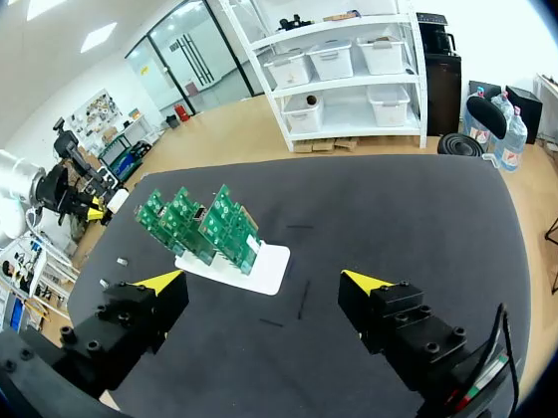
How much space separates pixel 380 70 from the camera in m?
1.016

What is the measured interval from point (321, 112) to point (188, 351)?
1709mm

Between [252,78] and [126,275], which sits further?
[252,78]

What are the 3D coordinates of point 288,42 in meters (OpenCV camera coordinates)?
(0.100, -1.430, 1.388)

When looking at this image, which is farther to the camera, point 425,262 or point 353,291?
point 425,262

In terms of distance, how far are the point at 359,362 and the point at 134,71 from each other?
558.1 centimetres

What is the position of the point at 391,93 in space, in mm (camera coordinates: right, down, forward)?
(875, -877, 1268)

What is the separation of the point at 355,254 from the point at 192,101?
14.753 feet

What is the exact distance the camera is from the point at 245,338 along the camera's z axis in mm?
249

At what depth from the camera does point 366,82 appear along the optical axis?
1.100m

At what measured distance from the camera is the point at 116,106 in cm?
291.9

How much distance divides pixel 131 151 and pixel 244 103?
2.308 metres

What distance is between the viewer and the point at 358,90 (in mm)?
1559

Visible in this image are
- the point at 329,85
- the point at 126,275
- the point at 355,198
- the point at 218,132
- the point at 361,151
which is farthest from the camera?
the point at 218,132

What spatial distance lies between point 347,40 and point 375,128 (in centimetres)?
71.8

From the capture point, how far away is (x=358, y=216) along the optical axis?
0.318m

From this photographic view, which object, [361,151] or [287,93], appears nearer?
[287,93]

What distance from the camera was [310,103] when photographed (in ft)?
4.414

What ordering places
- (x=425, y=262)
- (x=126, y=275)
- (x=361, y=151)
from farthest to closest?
(x=361, y=151) → (x=126, y=275) → (x=425, y=262)

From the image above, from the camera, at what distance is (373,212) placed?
312 millimetres

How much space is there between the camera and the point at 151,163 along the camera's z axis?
2.946 m

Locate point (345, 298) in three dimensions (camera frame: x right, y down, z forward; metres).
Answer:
(0.035, 0.047, 0.099)

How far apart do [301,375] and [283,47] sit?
2031mm
